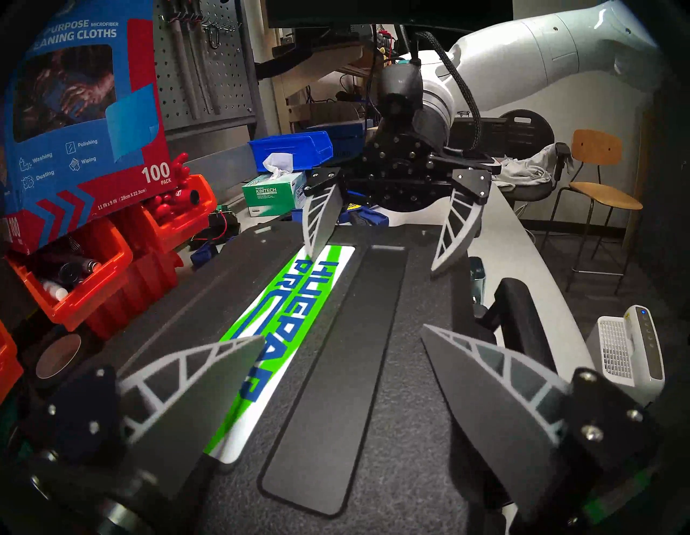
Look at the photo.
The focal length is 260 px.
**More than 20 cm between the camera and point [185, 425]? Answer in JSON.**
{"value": false}

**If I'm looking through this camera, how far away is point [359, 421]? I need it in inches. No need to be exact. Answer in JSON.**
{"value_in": 3}

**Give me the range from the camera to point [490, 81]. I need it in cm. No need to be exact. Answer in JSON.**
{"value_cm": 25}

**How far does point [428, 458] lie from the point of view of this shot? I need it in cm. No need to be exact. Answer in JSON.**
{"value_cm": 7}

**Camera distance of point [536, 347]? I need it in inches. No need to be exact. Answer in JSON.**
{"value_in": 4}

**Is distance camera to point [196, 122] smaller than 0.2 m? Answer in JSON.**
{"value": false}

